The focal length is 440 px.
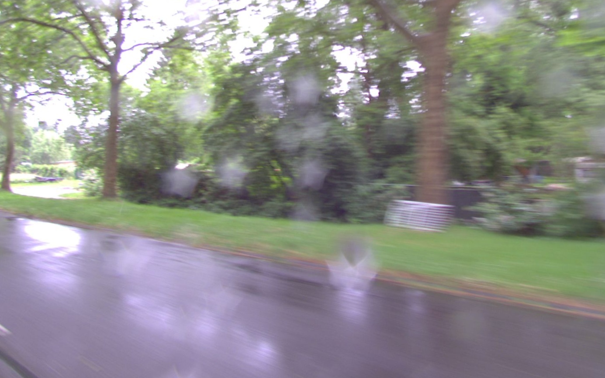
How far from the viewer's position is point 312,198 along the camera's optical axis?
713 inches

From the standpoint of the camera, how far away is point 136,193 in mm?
28034

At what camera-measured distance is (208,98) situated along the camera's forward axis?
2588cm

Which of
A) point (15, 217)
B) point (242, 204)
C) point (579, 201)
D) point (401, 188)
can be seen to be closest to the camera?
point (579, 201)

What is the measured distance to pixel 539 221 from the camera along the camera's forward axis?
13.3 meters

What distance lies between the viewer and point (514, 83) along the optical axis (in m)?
26.2

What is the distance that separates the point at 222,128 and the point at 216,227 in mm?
13298

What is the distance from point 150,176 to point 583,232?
23.4m

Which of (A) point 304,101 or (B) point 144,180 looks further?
(B) point 144,180

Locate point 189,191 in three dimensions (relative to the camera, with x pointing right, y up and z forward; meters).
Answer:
(-6.66, -0.13, 25.79)

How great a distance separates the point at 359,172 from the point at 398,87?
679 centimetres

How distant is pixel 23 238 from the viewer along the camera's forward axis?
32.4ft

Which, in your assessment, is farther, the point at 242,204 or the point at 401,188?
the point at 242,204

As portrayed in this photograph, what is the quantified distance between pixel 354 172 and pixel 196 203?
1076 cm

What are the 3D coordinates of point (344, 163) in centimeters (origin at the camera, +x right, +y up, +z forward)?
(163, 95, 1689)

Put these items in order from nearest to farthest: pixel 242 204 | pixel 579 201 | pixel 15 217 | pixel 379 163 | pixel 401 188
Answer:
pixel 579 201
pixel 15 217
pixel 401 188
pixel 379 163
pixel 242 204

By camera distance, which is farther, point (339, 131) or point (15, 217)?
point (339, 131)

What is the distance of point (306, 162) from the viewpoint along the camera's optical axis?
16.4m

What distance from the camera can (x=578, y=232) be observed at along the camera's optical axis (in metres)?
11.3

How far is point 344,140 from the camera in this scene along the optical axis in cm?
1679

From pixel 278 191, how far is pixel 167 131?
8848 mm

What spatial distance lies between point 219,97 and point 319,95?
5.37m

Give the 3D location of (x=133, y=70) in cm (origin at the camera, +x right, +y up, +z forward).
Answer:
(-708, 486, 1815)
